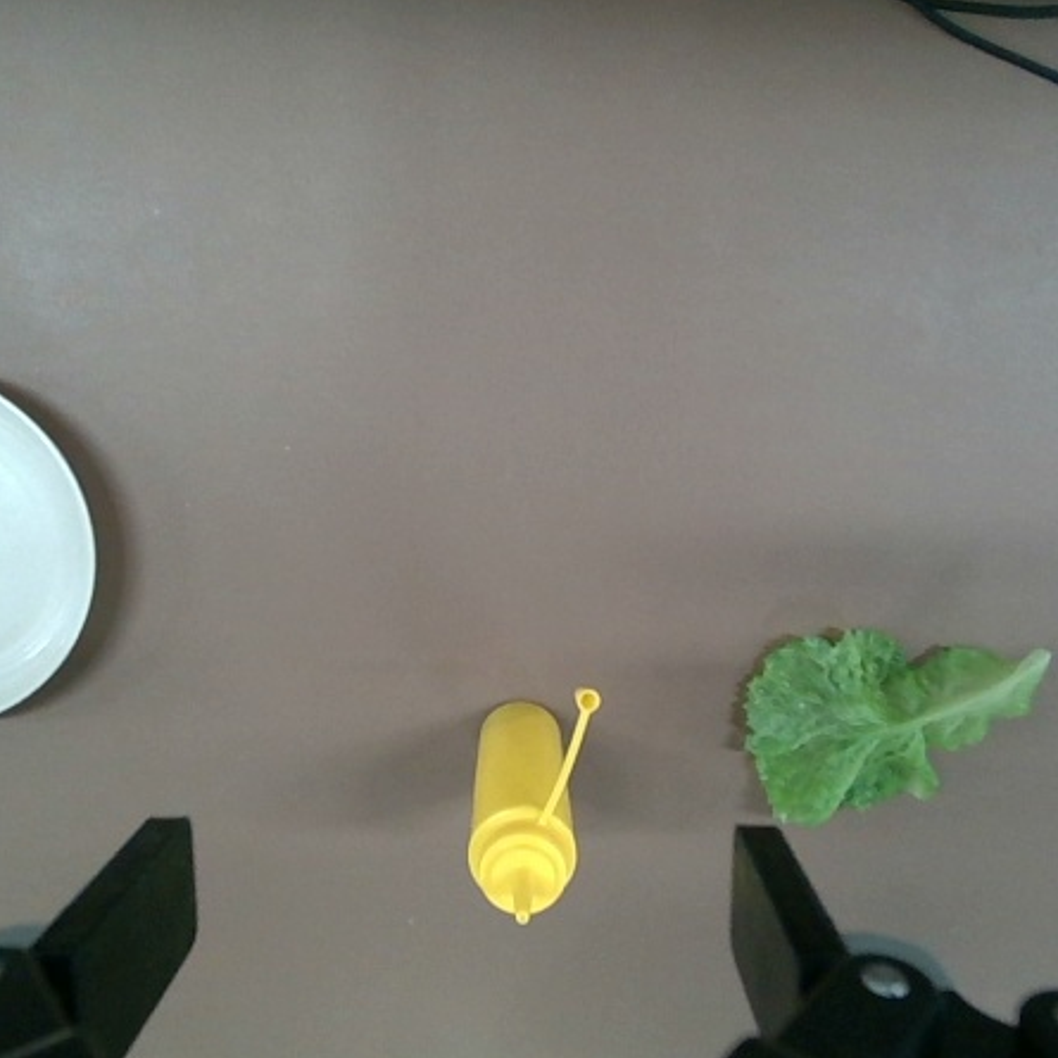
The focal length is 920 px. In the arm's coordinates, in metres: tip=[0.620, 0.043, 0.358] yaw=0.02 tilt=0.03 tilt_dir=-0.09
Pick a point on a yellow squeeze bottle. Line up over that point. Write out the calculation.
Yellow squeeze bottle: pixel (521, 849)
Where the gripper would land: (490, 540)
Gap right in the picture ~ 0.013 m
Gap up in the picture ~ -0.113 m
Picture right, in the arm's axes = (cos(yaw), sin(yaw)) = (cos(0.02), sin(0.02)) = (1.000, 0.020)
Picture up, in the arm's axes = (-sin(yaw), cos(yaw)) = (-0.020, 1.000)
Move = gap right * picture right + gap up * picture up = 0.013 * (1.000, 0.020) + (-0.113) * (-0.020, 1.000) = (0.015, -0.113) m
New position = tip + move = (0.620, 0.043) + (0.015, -0.113) = (0.635, -0.070) m
Distance to move = sqrt(0.015**2 + (-0.113)**2) = 0.114 m
Lined up before the move (within 0.02 m)? 0.114 >= 0.02, so no
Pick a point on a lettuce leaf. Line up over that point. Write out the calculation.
Lettuce leaf: pixel (845, 719)
Where the gripper would land: (490, 540)
Gap right in the picture ~ 0.202 m
Gap up in the picture ~ -0.106 m
Picture right, in the arm's axes = (cos(yaw), sin(yaw)) = (cos(0.02), sin(0.02)) = (1.000, 0.020)
Picture up, in the arm's axes = (-sin(yaw), cos(yaw)) = (-0.020, 1.000)
Move = gap right * picture right + gap up * picture up = 0.202 * (1.000, 0.020) + (-0.106) * (-0.020, 1.000) = (0.204, -0.102) m
New position = tip + move = (0.620, 0.043) + (0.204, -0.102) = (0.824, -0.059) m
Distance to move = sqrt(0.204**2 + (-0.102)**2) = 0.228 m
Lined up before the move (within 0.02 m)? 0.228 >= 0.02, so no
